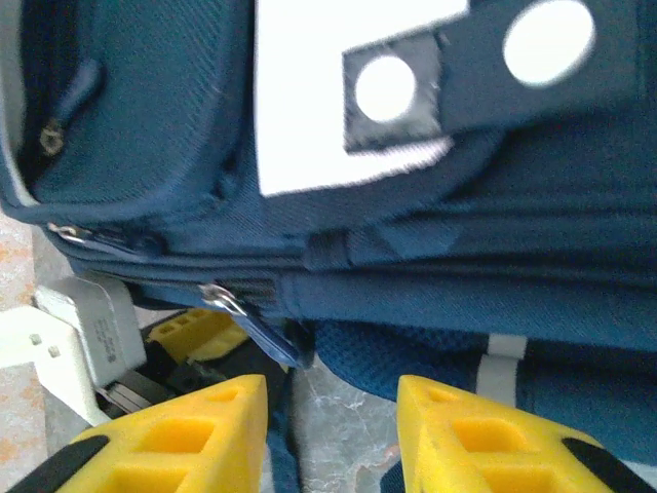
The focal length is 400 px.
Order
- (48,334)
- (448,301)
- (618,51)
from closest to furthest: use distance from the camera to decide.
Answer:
(618,51), (448,301), (48,334)

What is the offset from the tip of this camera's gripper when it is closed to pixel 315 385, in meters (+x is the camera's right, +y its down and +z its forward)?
(-0.011, 0.050, 0.148)

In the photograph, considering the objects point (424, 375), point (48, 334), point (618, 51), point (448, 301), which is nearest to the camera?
point (618, 51)

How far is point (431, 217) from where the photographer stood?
0.299 feet

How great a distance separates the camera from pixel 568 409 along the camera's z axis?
103mm

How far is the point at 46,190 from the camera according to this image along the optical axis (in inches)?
5.92

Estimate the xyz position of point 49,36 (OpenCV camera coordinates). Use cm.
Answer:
(-12.3, -9.0, 17.3)

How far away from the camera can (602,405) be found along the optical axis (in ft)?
0.324

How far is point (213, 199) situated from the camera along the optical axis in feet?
0.423

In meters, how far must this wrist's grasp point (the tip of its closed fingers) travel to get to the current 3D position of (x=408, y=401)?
0.020

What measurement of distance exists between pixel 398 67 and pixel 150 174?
0.271 ft

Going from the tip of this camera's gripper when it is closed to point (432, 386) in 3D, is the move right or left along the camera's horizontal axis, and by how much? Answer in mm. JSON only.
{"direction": "right", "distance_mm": 20}

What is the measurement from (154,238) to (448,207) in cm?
11.1

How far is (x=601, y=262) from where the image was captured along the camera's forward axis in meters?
0.084

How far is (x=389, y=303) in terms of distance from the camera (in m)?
0.106

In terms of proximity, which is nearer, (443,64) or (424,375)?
(443,64)

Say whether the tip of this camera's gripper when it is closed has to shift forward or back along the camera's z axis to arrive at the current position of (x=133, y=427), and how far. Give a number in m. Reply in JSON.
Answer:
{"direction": "back", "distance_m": 0.027}

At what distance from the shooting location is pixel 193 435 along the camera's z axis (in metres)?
0.072

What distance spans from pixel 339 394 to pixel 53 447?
1.552 ft

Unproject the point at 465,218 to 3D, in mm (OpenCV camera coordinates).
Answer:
(29, -5, 88)

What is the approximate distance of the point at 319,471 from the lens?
238mm

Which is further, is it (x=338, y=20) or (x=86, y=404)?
(x=86, y=404)

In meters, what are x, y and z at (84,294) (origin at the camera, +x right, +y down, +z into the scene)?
(-0.100, 0.021, 0.160)

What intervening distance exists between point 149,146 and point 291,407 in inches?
7.24

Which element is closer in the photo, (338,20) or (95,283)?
(338,20)

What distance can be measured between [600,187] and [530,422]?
0.152ft

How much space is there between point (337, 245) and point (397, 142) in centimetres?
3.1
